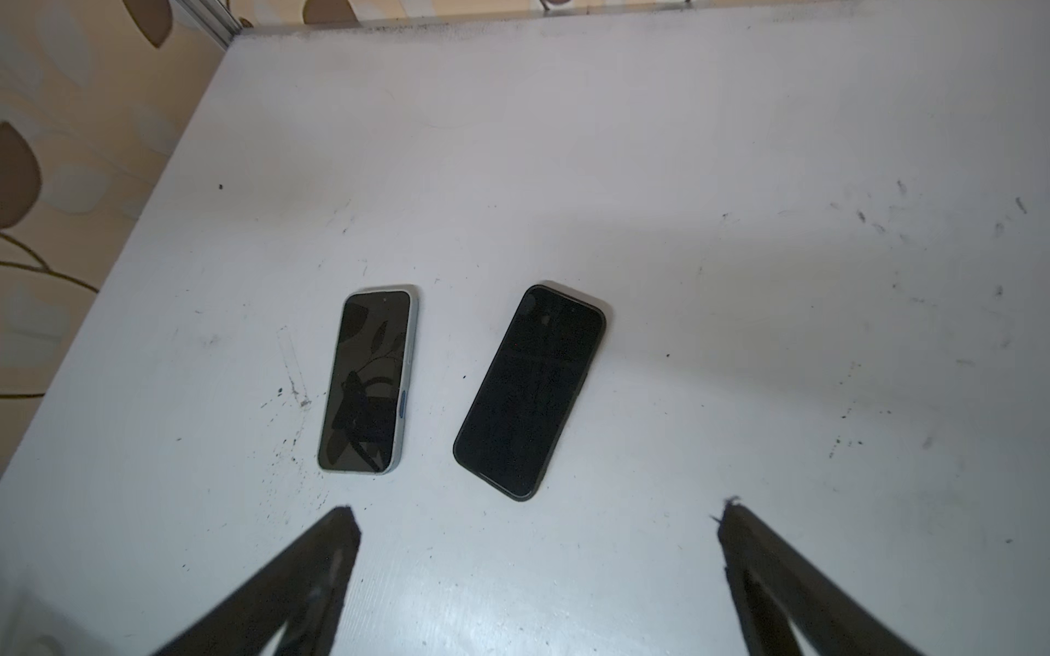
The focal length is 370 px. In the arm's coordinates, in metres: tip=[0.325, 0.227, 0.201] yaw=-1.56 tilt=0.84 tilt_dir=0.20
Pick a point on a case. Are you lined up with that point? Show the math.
Case: at (410, 340)
Spot straight below the gripper: (588, 488)
Gap right in the picture ≈ -0.151 m
Gap up in the picture ≈ 0.114 m
Picture right, in the arm's axes = (cos(yaw), sin(yaw)) = (cos(-1.56), sin(-1.56)) = (0.011, -1.000)
Picture up, in the arm's axes = (-sin(yaw), cos(yaw)) = (1.000, 0.011)
Move = gap right * picture right + gap up * picture up = -0.151 * (0.011, -1.000) + 0.114 * (1.000, 0.011) = (0.112, 0.152) m
Target = tip + move = (0.325, 0.227) + (0.112, 0.152) = (0.437, 0.379) m
Distance to move = sqrt(0.112^2 + 0.152^2) = 0.189 m
Lined up (within 0.02 m)? 0.189 >= 0.02, so no
